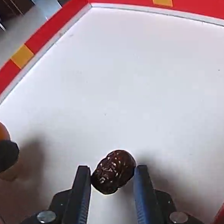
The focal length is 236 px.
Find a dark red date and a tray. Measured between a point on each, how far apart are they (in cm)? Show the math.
Dark red date: pixel (113, 166), depth ≈ 12.0 cm
Tray: pixel (52, 27), depth ≈ 27.4 cm
Offset in the image plane ≈ 15.5 cm
Depth offset = 27.4 - 12.0 = 15.4 cm
Distance = √(offset in the image plane² + depth offset²) = √(15.5² + 15.4²) = 21.8 cm
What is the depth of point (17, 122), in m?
0.227
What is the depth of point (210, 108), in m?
0.150
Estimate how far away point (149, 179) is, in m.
0.105
